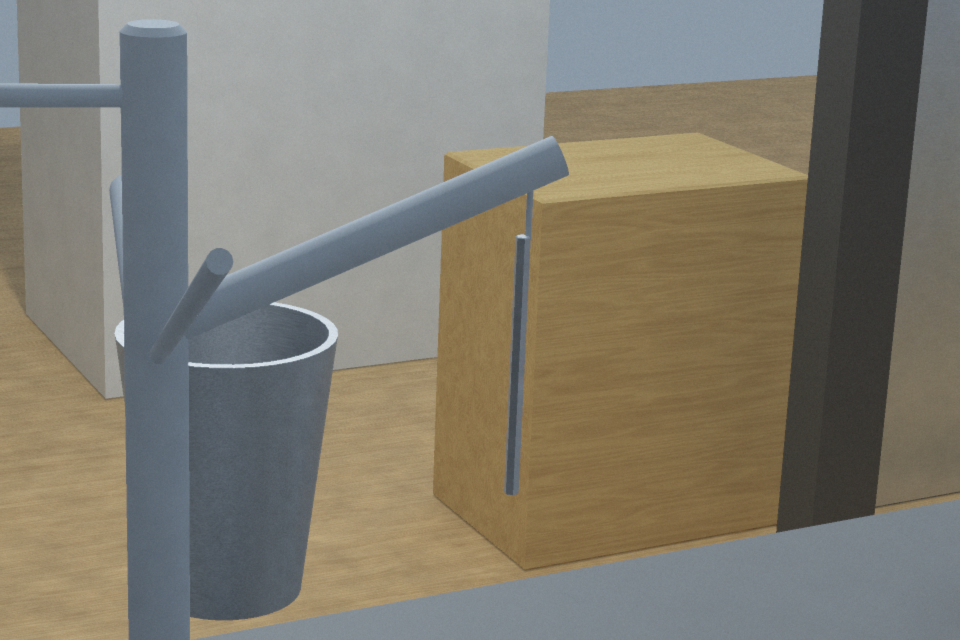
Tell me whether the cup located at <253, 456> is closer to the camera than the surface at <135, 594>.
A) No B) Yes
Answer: A) No
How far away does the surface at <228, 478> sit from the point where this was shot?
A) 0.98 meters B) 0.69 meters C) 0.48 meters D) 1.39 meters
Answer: B) 0.69 meters
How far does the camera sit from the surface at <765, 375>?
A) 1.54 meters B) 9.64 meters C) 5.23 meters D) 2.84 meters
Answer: D) 2.84 meters
